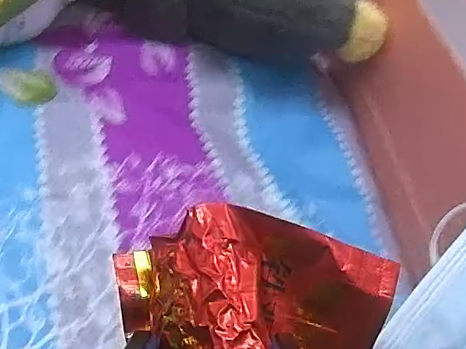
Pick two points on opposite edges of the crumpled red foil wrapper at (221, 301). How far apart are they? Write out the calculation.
True span ~ 7.8 cm
Edges: (125, 325), (390, 260)
Span in the image = sqrt((390 - 125)**2 + (325 - 260)**2) = 273 px
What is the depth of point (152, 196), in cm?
36.3
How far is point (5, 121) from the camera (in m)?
0.359
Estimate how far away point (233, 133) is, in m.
0.433
